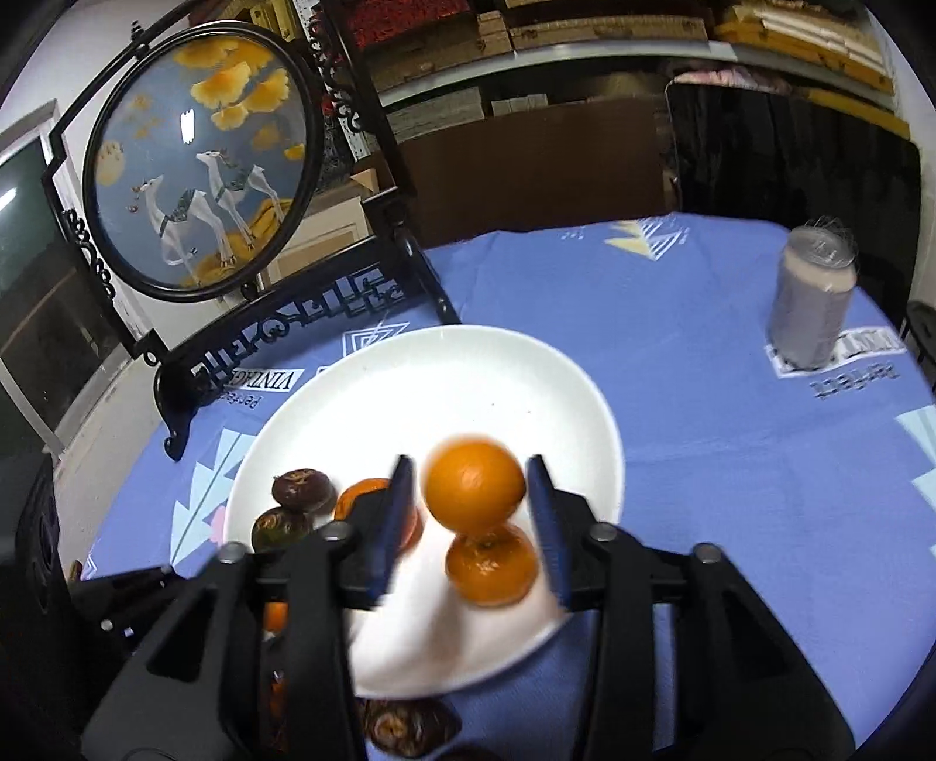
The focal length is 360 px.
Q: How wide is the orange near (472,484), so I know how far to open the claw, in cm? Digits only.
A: 3.2
